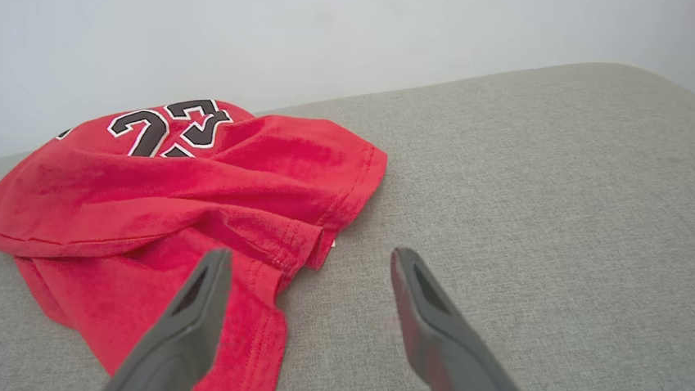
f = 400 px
(1) What's the distance from my viewpoint to the spot at pixel (x=324, y=154)?
Solution: About 0.283 metres
(2) I'm checking: the spot at pixel (x=241, y=303) further than 0.09 metres from the camera? Reply YES or NO.
Solution: YES
(3) Which sits closer to the camera, the spot at pixel (x=79, y=91) or the spot at pixel (x=208, y=142), in this frame?
Solution: The spot at pixel (x=208, y=142)
(4) Estimate the camera's range to the spot at pixel (x=44, y=363).
Solution: About 0.207 metres
(5) I want to know how far the spot at pixel (x=423, y=20) is from the camera.
Solution: About 0.565 metres
(6) I'd like the distance from the camera to the spot at pixel (x=406, y=22).
Solution: About 0.565 metres
(7) Between the spot at pixel (x=208, y=142) and the spot at pixel (x=79, y=91), how far is it?
Solution: About 0.450 metres
